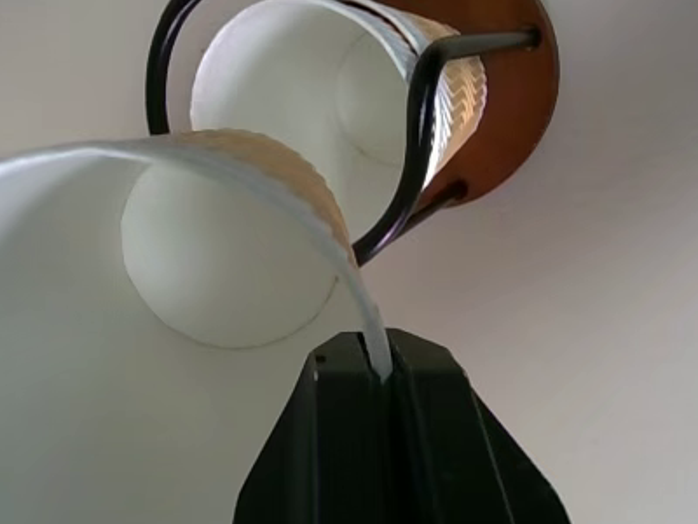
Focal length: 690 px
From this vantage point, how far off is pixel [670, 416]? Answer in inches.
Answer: 11.5 in
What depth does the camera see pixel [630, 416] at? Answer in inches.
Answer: 11.7 in
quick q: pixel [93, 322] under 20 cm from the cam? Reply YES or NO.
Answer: YES
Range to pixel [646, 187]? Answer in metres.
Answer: 0.269 m
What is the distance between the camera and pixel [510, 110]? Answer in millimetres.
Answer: 267 mm
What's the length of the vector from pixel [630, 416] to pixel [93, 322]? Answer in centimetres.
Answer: 24.0 cm
